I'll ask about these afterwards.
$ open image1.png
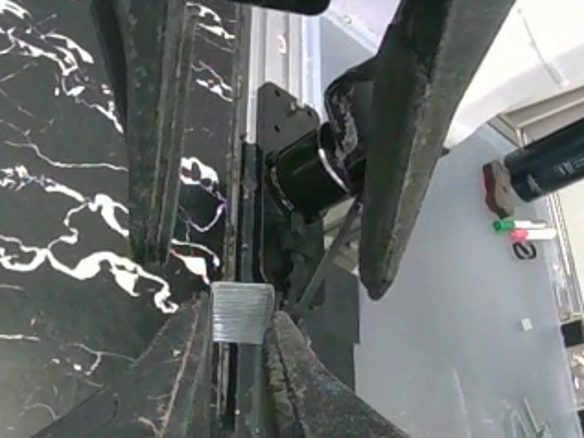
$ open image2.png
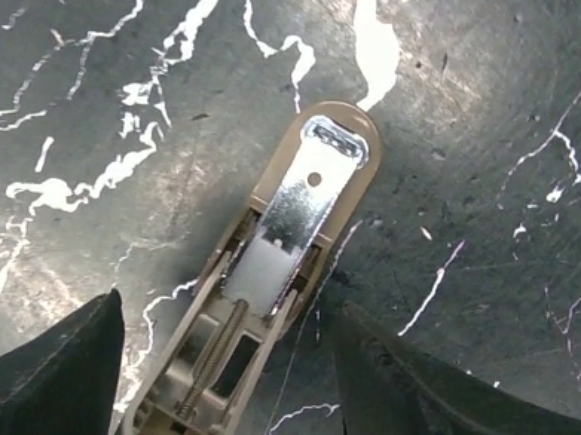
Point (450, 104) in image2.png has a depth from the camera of 16.9 cm.
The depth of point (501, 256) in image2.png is 17.2 cm.
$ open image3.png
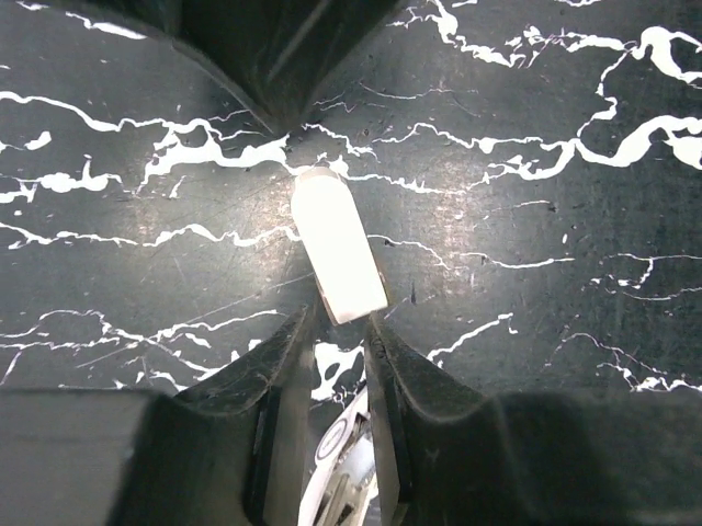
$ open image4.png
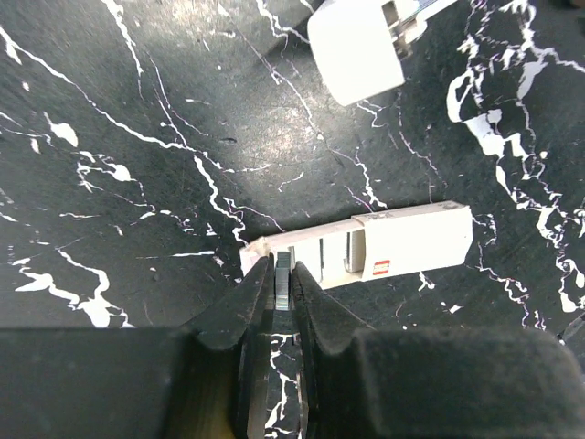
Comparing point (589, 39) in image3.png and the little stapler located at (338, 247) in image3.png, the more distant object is point (589, 39) in image3.png.
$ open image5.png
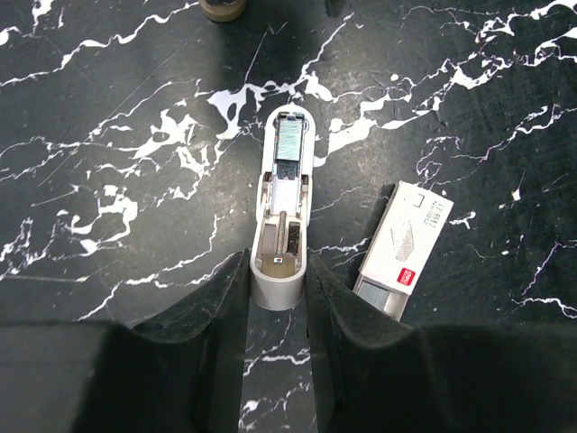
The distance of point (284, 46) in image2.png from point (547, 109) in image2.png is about 7.5 cm.
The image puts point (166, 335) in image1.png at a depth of 12.3 cm.
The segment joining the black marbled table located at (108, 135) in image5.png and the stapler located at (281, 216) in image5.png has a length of 11.2 cm.
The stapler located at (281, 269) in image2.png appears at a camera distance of 15.8 cm.
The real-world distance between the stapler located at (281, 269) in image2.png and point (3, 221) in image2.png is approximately 9.0 cm.
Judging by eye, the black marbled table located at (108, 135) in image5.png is 19.9 cm from the camera.
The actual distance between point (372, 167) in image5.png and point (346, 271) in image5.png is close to 6.1 cm.
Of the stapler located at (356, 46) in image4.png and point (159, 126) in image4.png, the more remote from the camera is point (159, 126) in image4.png.
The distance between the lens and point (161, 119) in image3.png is 18.9 cm.
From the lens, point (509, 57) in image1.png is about 46.2 cm away.
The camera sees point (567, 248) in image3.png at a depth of 20.1 cm.
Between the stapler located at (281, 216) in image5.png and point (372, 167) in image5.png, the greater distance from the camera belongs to point (372, 167) in image5.png.
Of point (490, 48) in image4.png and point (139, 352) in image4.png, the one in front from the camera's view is point (139, 352) in image4.png.
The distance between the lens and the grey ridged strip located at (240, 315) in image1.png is 14.9 cm.
